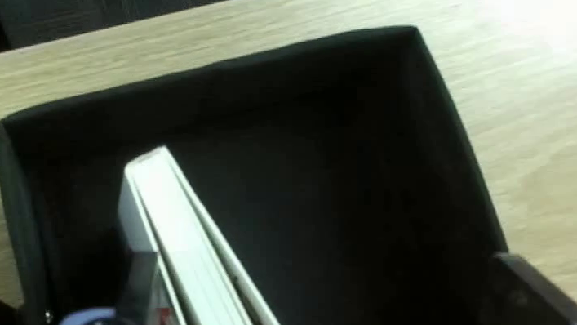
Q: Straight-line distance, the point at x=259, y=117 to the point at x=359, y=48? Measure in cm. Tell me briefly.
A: The point at x=259, y=117 and the point at x=359, y=48 sit about 6.2 cm from each other.
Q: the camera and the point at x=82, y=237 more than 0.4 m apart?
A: nope
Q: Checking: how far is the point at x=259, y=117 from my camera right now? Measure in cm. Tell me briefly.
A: Looking through the camera, the point at x=259, y=117 is about 28.0 cm away.
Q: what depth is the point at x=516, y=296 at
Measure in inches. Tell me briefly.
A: From the viewpoint of this photo, the point at x=516, y=296 is 5.9 in away.
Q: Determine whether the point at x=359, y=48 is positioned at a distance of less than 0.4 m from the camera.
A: yep
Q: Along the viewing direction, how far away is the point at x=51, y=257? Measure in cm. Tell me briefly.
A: From where the picture was taken, the point at x=51, y=257 is about 23.8 cm away.
